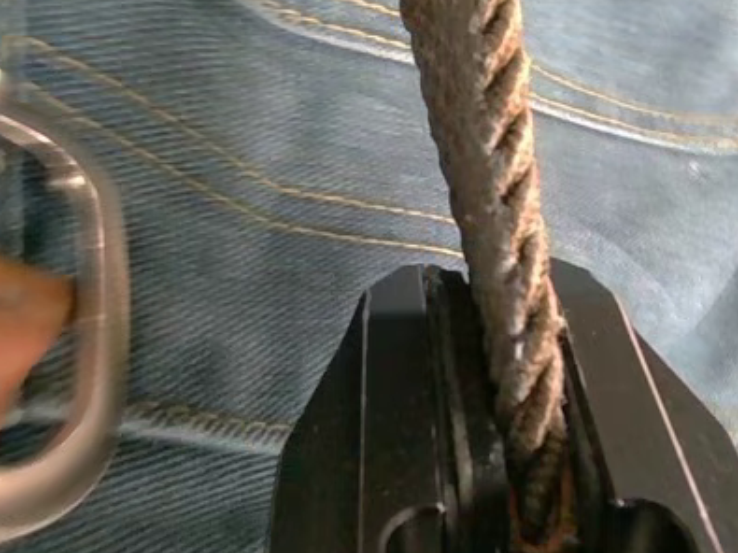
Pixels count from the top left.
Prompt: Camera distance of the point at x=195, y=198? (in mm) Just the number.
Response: 109

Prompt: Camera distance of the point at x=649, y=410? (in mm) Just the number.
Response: 62

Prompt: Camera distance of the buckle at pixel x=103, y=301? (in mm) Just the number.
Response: 95

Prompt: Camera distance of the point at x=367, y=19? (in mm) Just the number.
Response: 127

